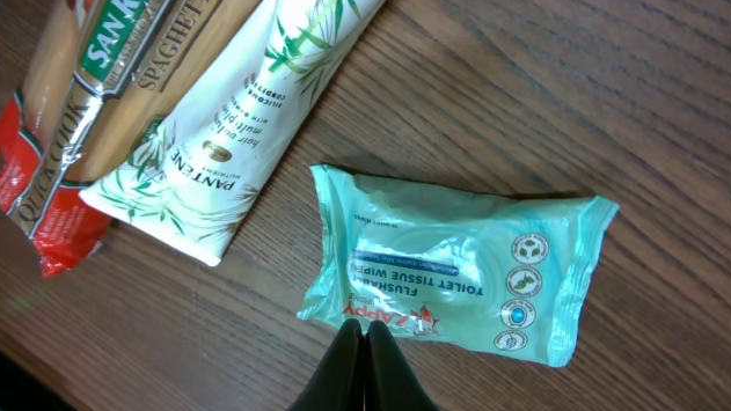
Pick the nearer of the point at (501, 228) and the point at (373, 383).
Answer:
the point at (373, 383)
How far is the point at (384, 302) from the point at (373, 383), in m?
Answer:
0.109 meters
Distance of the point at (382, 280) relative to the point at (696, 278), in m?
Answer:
0.137 meters
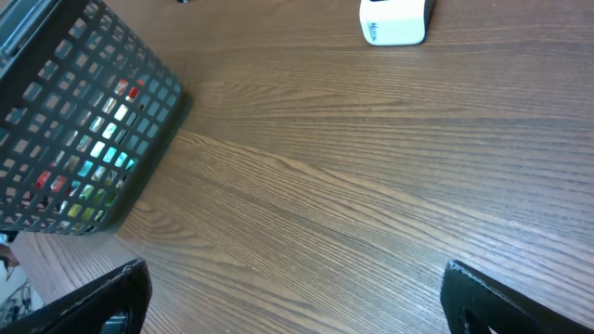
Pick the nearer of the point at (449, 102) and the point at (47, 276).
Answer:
the point at (449, 102)
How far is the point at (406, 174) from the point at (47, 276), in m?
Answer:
0.752 meters
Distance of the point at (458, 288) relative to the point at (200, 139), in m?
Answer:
0.547 meters
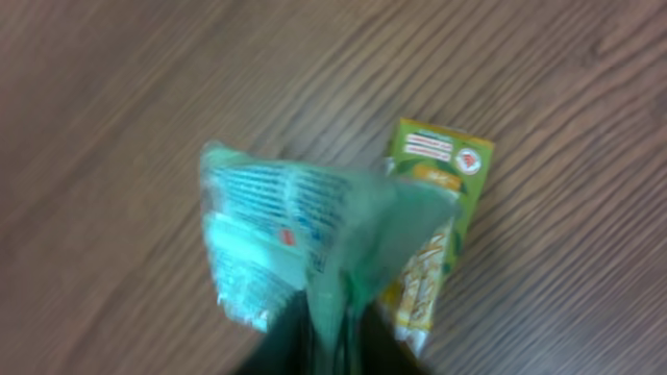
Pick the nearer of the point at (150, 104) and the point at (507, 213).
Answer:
the point at (507, 213)
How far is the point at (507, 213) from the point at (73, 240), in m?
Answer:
0.318 meters
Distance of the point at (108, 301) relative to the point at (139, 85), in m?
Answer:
0.166 meters
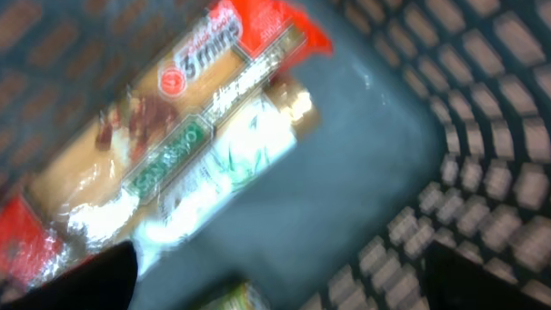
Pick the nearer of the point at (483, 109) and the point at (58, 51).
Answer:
the point at (58, 51)
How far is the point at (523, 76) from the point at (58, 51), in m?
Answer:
0.245 meters
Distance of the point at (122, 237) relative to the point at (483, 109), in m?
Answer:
0.272 meters
